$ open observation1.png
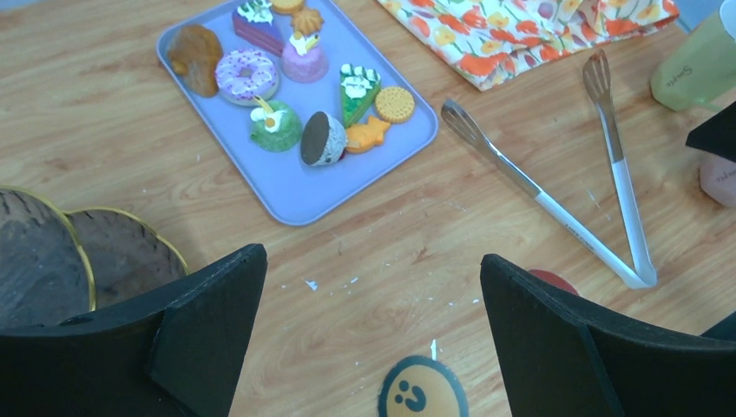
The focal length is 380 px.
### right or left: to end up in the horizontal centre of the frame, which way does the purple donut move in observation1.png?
right

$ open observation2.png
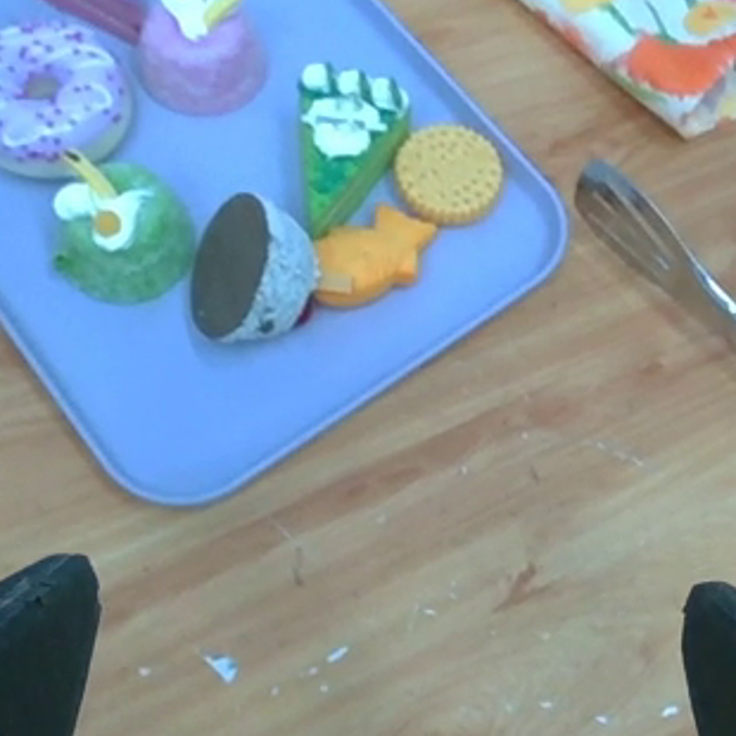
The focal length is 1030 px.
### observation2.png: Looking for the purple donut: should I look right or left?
left

